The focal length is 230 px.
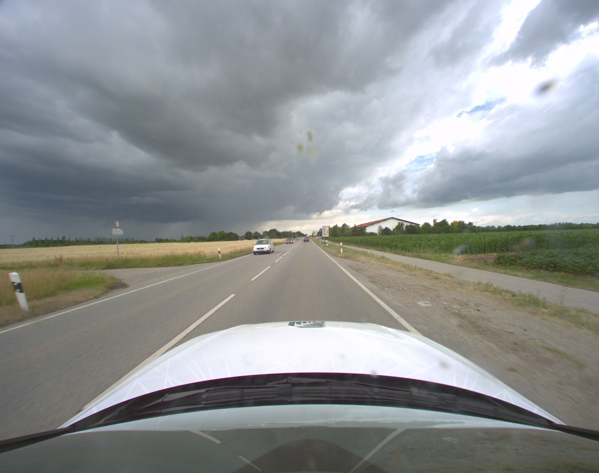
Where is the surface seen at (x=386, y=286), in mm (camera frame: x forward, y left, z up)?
(6794, -2649, -1502)

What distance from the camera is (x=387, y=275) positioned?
8.29m

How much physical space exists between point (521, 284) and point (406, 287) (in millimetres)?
4089

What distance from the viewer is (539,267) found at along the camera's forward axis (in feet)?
30.8

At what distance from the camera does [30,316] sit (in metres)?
5.18

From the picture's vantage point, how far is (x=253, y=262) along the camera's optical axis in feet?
47.9

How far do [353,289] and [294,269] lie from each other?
14.8 feet

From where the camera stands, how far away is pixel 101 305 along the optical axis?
5.82 m

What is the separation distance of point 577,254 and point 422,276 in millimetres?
6907

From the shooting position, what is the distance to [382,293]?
594 cm

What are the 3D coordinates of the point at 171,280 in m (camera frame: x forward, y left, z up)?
(9.17, 5.14, -1.74)

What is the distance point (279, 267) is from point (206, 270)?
4049 millimetres

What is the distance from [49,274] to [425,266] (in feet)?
49.0

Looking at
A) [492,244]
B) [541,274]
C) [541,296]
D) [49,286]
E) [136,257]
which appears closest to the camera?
[541,296]

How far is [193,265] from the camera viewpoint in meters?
15.1

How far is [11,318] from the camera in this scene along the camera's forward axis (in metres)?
4.92

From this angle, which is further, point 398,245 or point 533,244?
point 398,245

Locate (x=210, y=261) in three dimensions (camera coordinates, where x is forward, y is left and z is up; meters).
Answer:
(16.83, 6.61, -1.85)

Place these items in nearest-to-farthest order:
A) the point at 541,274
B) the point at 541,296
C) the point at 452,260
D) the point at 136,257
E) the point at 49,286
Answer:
the point at 541,296
the point at 49,286
the point at 541,274
the point at 452,260
the point at 136,257

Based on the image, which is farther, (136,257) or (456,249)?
(456,249)

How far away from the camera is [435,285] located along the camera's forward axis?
639 cm

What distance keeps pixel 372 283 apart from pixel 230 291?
14.4 feet

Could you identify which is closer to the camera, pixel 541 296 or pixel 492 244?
pixel 541 296
